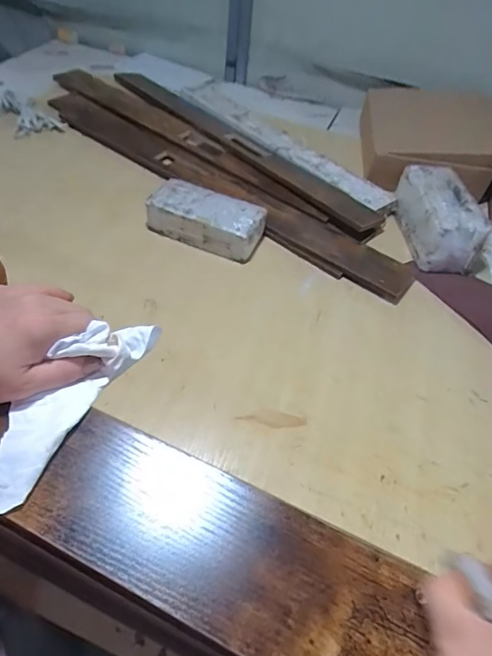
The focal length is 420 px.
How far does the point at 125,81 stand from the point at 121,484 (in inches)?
45.62

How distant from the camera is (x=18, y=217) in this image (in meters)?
0.904

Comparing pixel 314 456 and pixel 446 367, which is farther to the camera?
pixel 446 367

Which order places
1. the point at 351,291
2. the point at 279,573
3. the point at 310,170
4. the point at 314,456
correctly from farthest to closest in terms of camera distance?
the point at 310,170, the point at 351,291, the point at 314,456, the point at 279,573

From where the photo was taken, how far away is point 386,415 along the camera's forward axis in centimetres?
58.7

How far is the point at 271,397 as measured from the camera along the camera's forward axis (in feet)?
1.907

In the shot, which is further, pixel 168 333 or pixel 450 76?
pixel 450 76

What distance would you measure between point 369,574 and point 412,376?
1.374 ft

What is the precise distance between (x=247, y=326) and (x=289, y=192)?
14.63 inches

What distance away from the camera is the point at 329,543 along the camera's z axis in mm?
271

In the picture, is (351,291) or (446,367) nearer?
(446,367)

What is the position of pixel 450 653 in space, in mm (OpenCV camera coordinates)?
(99, 157, 212)

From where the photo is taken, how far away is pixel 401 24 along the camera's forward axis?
46.84 inches

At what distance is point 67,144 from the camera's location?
94.7 cm

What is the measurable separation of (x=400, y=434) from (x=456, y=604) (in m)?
0.354

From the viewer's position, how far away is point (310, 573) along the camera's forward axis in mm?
259

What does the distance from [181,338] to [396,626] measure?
0.444 meters

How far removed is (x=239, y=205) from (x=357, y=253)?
0.231 metres

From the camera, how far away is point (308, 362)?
62.5 centimetres

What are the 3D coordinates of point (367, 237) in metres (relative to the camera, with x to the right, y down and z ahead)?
(0.235, -0.176, 0.822)

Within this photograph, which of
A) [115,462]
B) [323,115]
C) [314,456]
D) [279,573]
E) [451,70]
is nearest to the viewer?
[279,573]

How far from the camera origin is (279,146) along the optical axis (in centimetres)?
95.9

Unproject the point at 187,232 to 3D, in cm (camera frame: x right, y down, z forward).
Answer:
(-10.6, -17.2, 75.0)
